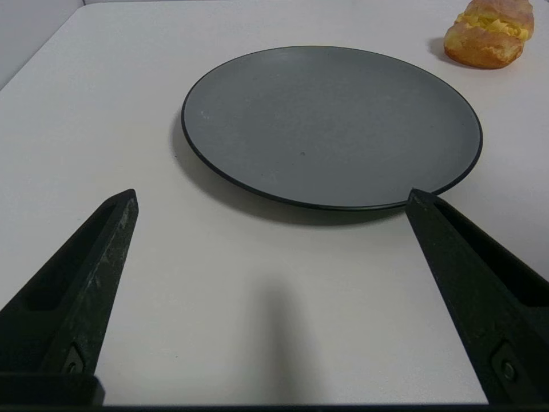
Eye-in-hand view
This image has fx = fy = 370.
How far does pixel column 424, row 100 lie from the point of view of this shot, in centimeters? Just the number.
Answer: 32.5
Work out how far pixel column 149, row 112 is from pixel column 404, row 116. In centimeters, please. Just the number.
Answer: 22.2
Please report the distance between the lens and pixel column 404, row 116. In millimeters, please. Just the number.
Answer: 316
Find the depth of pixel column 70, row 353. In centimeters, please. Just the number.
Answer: 6.8
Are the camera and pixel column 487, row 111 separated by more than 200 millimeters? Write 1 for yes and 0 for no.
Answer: 1
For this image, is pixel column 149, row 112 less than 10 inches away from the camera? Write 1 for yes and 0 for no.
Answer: 0
